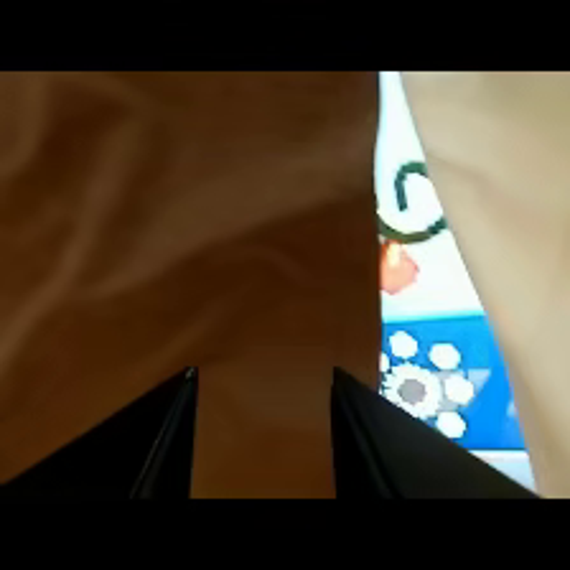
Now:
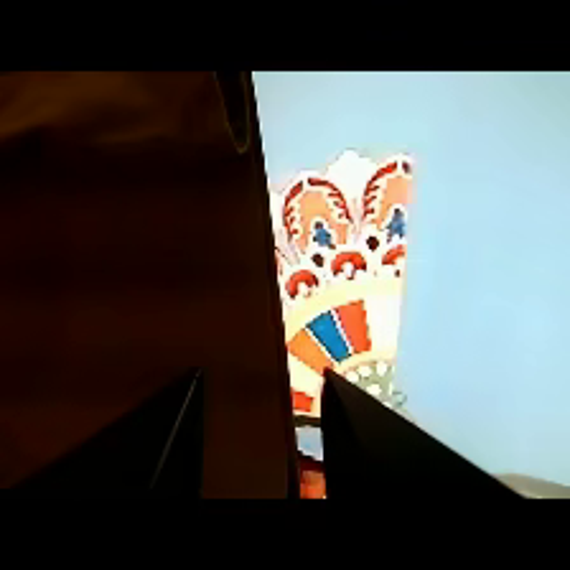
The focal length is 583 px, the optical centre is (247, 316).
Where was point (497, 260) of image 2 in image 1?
out of view
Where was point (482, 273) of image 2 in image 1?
out of view
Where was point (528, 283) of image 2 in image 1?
out of view
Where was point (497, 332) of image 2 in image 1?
out of view
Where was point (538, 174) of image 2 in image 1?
out of view
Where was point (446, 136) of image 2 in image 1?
out of view
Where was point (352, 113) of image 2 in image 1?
out of view
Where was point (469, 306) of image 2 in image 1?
out of view
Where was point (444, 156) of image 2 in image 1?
out of view
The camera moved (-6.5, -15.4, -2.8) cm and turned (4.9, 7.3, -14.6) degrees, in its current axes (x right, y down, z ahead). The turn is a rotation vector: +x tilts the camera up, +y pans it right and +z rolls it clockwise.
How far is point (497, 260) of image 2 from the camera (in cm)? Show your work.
Match in image 1: out of view, so can't triangulate
Depth: about 34.9 cm
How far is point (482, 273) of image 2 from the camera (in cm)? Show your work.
Match in image 1: out of view, so can't triangulate
Depth: about 35.1 cm
